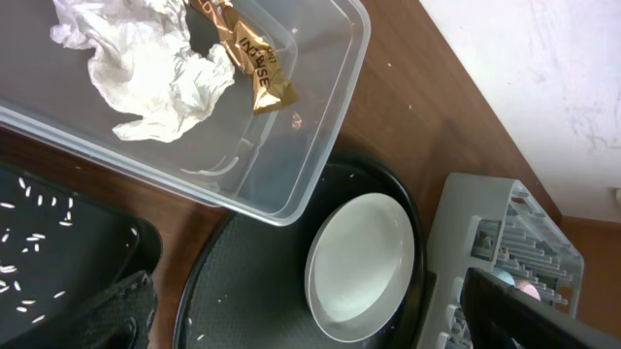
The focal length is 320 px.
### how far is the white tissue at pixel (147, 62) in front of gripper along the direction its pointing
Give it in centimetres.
16.7 centimetres forward.

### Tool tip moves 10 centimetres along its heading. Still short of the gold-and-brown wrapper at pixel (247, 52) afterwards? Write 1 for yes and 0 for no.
1

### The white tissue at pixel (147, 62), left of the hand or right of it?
Left, as far as I can tell.

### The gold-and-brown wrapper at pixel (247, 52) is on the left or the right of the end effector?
From what I can see, left.

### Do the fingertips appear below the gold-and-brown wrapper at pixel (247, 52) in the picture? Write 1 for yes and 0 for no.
1.

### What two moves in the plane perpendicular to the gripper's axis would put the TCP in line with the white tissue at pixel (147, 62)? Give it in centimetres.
It's 11.8 centimetres left and 4.6 centimetres up in the gripper's frame.

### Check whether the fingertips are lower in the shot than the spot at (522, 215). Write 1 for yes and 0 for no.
1.

